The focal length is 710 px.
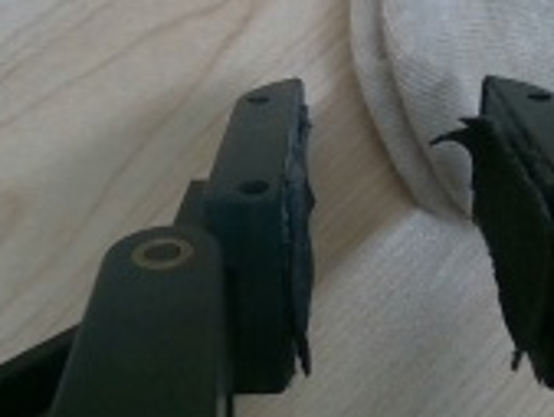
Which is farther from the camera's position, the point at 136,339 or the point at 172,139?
the point at 172,139

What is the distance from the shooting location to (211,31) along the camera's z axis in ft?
0.372

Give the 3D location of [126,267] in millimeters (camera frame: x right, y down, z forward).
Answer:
(-14, 6, 72)

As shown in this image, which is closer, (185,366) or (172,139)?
(185,366)

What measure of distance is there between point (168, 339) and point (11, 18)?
0.222 ft

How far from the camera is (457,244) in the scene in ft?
0.410

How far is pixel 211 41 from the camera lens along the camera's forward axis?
0.114 m

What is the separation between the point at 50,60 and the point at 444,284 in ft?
0.245

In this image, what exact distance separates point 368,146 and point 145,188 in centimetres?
3.7

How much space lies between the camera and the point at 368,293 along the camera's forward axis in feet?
0.403

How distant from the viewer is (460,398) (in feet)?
0.420

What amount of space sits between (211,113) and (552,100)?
5.3cm

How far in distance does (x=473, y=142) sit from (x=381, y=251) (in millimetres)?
30

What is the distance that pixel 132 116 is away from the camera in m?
0.113

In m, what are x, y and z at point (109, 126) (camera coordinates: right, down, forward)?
(-0.026, -0.013, 0.112)

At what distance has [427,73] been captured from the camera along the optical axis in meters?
0.120

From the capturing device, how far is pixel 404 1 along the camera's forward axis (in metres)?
0.118

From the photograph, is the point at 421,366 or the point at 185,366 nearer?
the point at 185,366

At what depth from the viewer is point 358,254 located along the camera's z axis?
12.2 centimetres

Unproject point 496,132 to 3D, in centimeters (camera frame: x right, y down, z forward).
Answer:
(2.9, -1.0, 9.2)

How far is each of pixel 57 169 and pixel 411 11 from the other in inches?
2.48
